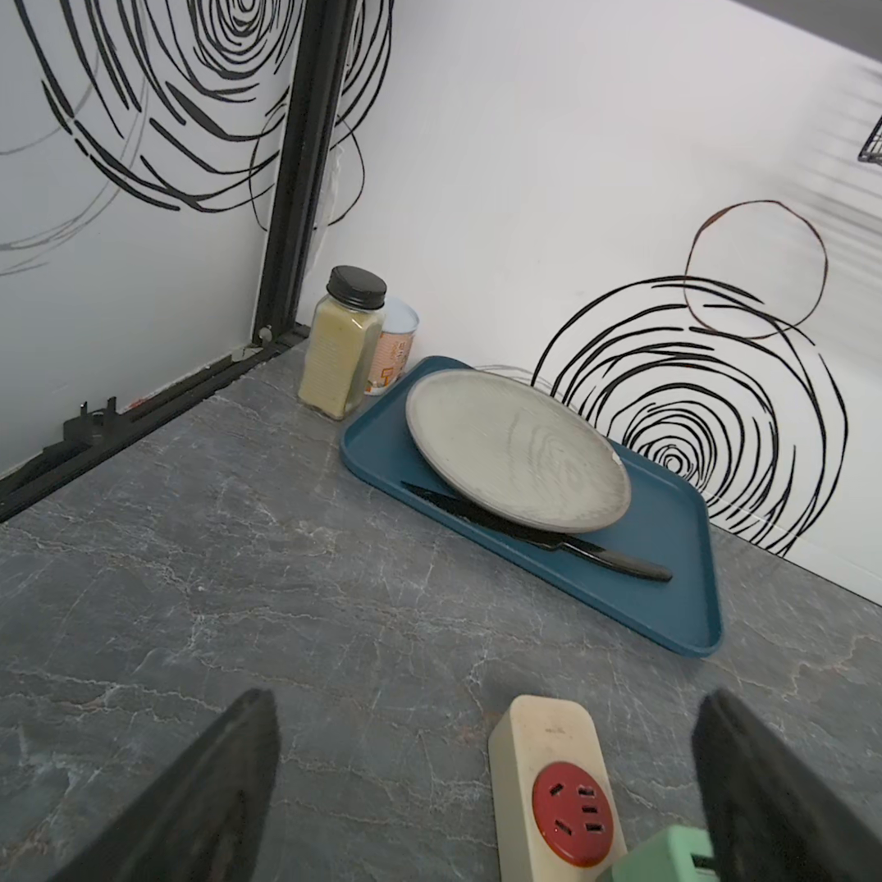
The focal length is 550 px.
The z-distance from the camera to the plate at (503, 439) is 486 mm.
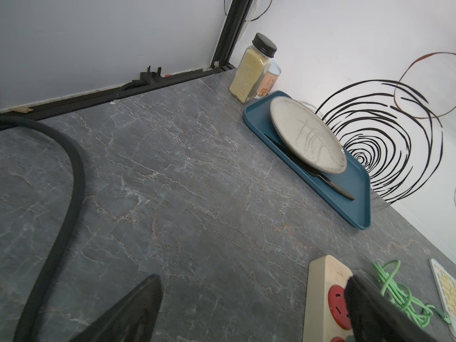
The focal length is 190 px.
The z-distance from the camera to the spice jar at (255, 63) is 329 mm.
